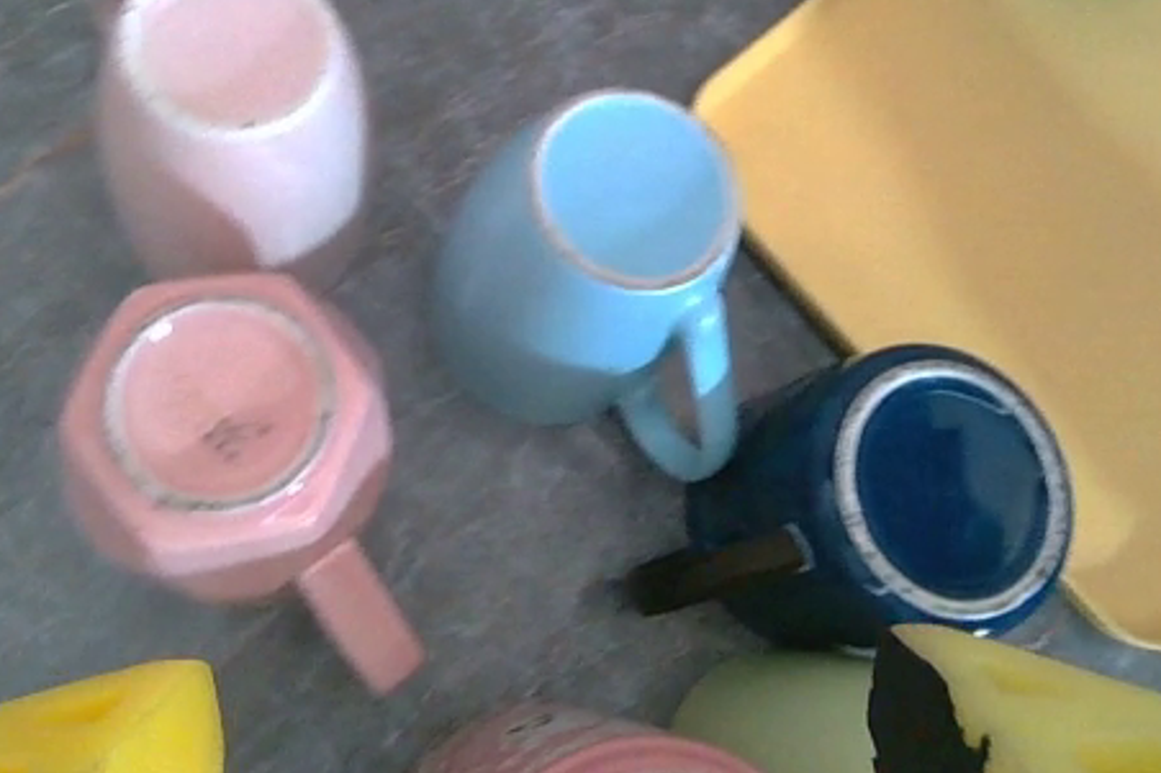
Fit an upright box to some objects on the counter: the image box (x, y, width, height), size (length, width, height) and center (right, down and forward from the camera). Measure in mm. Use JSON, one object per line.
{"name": "pink mug", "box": [59, 272, 365, 421], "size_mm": [93, 66, 112], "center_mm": [-75, 27, 262]}
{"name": "light blue mug", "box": [432, 90, 308, 390], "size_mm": [96, 69, 104], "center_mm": [-1, -16, 298]}

